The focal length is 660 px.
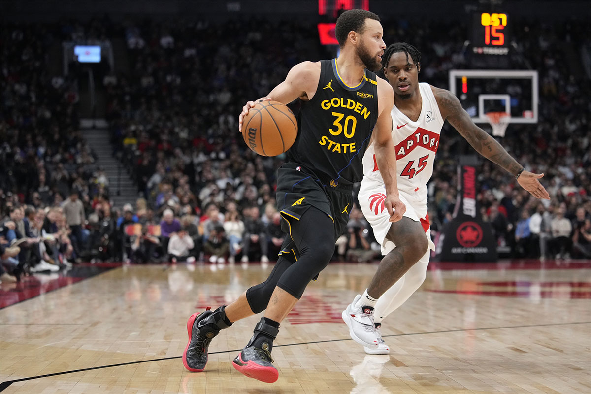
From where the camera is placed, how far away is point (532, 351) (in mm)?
4145

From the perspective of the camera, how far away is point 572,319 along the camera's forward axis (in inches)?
219

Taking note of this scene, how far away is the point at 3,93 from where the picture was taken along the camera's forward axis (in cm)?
2081

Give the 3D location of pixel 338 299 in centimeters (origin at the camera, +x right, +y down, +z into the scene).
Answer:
(47, 112, 726)

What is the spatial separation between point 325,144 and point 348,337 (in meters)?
1.82

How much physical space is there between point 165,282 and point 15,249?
2121mm

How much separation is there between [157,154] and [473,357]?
15367 millimetres

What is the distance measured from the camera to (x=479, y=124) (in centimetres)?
1303

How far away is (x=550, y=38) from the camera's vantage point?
25.4 meters

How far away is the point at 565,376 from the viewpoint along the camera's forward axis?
3455 mm

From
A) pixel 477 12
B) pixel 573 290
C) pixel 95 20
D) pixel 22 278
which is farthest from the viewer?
pixel 95 20

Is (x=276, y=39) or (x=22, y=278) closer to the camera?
(x=22, y=278)

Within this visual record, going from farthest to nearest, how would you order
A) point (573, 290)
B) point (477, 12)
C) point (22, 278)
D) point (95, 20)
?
point (95, 20), point (477, 12), point (22, 278), point (573, 290)

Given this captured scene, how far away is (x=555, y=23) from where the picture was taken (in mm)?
25875

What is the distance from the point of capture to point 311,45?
81.7 ft

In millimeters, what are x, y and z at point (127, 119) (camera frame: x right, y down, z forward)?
(-5207, -2393, 20641)

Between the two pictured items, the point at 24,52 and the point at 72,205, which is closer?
the point at 72,205

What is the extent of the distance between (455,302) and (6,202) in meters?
8.09

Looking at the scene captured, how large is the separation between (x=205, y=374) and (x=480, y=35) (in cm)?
1043

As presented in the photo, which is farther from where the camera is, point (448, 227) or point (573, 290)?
point (448, 227)

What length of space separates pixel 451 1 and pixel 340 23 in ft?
78.9

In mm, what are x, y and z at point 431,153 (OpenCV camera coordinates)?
(943, -299, 4605)

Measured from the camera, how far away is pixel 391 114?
462 cm
